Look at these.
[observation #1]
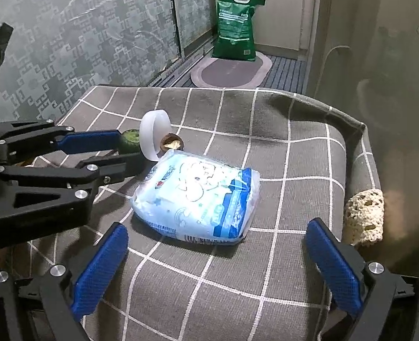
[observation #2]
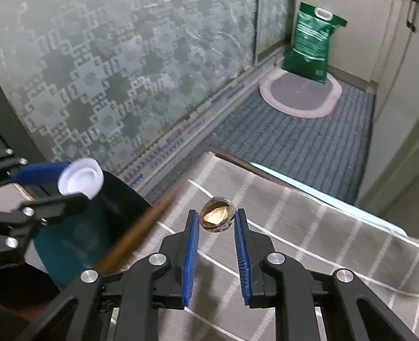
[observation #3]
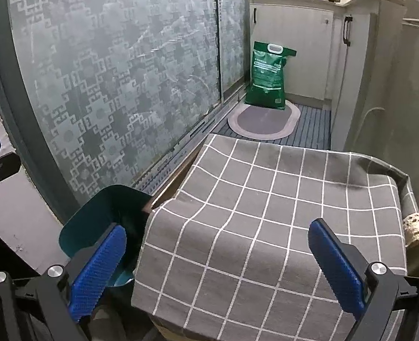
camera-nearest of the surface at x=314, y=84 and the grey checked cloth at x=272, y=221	The grey checked cloth at x=272, y=221
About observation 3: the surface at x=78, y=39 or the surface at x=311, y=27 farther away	The surface at x=311, y=27
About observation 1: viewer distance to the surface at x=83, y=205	0.099 metres
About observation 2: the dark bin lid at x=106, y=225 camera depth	0.525 metres
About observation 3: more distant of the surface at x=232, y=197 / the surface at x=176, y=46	The surface at x=176, y=46
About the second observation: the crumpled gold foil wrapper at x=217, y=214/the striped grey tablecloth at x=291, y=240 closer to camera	The crumpled gold foil wrapper
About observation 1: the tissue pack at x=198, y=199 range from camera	0.129 metres
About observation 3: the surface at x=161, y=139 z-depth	0.822 metres
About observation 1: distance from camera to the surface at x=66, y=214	0.093 metres
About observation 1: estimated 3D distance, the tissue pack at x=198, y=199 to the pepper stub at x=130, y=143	0.078 metres
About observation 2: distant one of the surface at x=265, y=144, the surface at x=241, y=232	The surface at x=265, y=144
